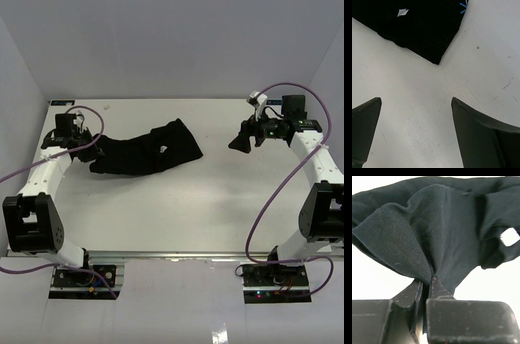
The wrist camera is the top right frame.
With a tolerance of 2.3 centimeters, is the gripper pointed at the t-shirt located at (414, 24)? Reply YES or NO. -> NO
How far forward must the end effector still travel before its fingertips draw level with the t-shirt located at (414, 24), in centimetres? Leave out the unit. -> 27.7
